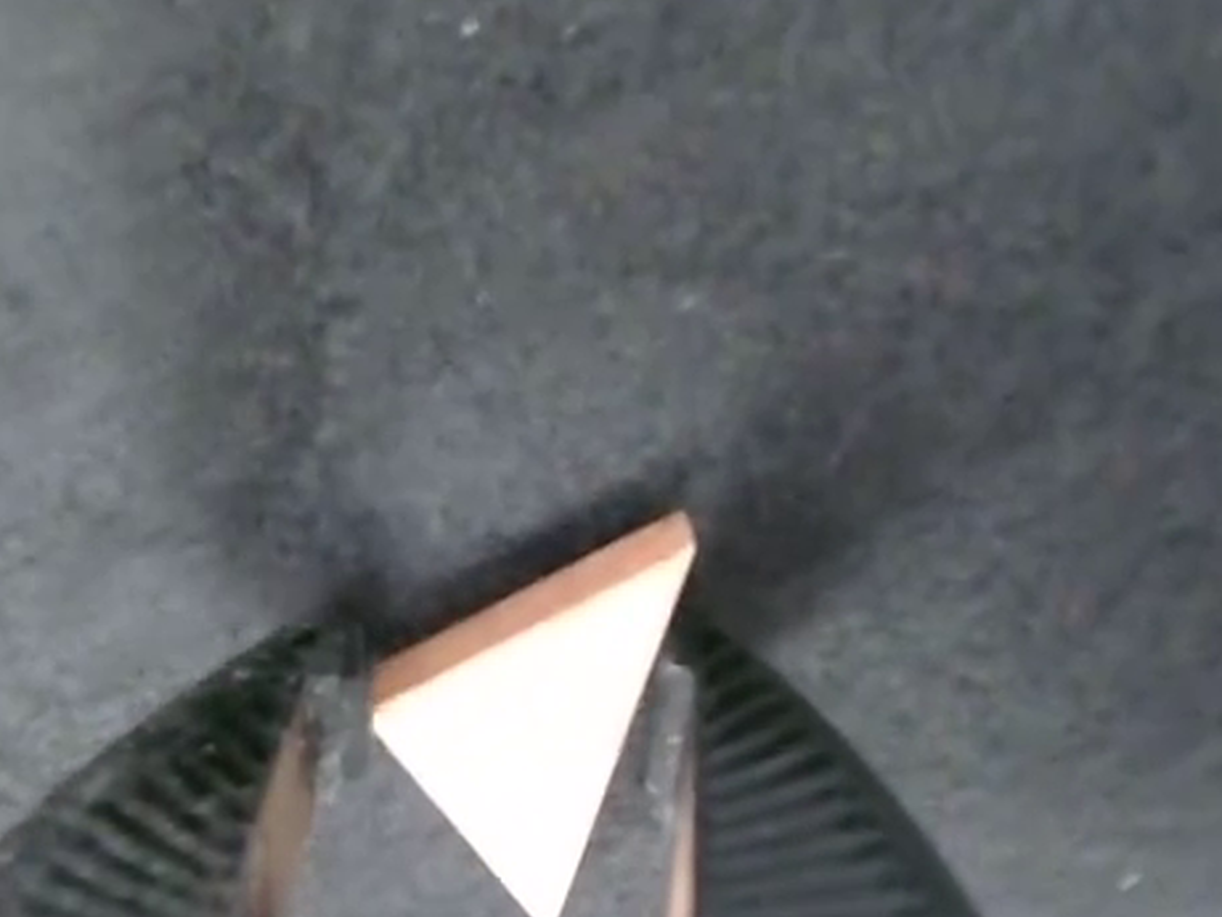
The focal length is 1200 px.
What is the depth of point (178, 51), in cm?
9.1
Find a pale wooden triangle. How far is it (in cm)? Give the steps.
Position in the image: (507, 708)
Edge pixels: (411, 648), (628, 728)
Size in the image = √((628 - 411)² + (728 - 648)²) = 231 px
Physical size ≈ 2.2 cm
Depth = focal length × physical size / size in the image = 1200 × 2.2 / 231 = 11.4 cm
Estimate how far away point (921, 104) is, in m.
0.092
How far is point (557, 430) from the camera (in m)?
0.107
